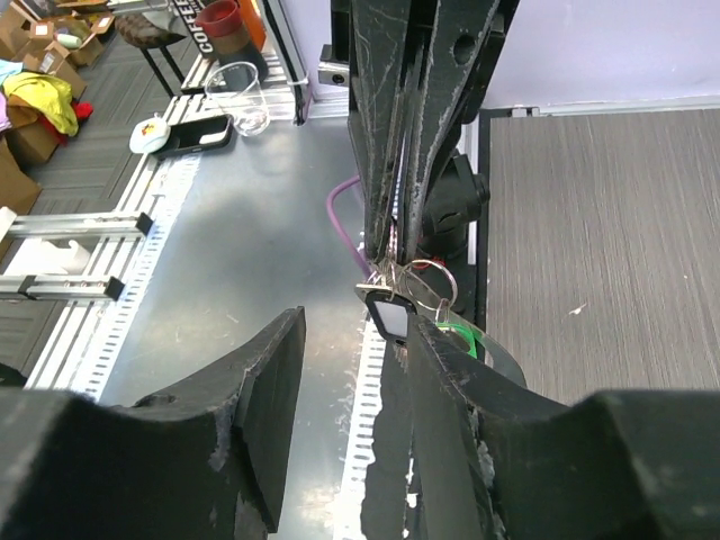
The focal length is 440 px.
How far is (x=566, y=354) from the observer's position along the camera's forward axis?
18.60 inches

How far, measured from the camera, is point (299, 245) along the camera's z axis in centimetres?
61.9

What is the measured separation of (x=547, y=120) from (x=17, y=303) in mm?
2045

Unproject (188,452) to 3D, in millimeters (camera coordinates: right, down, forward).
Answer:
(-20, 21, 51)

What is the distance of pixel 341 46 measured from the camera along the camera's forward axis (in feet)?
0.627

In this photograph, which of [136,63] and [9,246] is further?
[136,63]

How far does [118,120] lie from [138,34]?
112.3 cm

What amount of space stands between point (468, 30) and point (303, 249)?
19.24 inches

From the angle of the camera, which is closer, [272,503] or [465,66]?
[272,503]

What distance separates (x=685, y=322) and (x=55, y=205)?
239.5cm

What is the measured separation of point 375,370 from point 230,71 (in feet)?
1.949

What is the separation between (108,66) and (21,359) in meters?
1.841

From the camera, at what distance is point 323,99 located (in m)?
0.764

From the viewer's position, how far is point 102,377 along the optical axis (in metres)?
0.575

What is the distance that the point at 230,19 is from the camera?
747 mm

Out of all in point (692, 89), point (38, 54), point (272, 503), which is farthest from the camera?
point (38, 54)

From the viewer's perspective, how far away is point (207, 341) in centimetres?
56.9

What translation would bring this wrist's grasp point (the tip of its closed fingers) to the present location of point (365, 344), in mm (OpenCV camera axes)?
(7, 71, 374)

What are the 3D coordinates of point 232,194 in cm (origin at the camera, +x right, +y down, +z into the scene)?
(-20.5, -11.9, 69.7)

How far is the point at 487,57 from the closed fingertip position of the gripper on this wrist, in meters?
0.119

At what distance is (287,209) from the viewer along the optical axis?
25.85 inches

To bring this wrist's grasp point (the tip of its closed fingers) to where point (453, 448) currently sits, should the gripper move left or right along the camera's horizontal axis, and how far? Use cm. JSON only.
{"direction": "right", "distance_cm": 1.8}

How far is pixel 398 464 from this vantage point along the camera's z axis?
1.475ft

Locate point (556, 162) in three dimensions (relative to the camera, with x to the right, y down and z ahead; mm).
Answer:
(267, -147, 602)

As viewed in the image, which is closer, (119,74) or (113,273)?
(113,273)

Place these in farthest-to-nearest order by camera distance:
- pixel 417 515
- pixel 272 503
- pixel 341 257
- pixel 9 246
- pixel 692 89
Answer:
pixel 9 246 → pixel 692 89 → pixel 341 257 → pixel 417 515 → pixel 272 503

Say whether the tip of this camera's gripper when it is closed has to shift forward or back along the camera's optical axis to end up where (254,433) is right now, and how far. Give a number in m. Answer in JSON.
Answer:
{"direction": "back", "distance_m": 0.069}
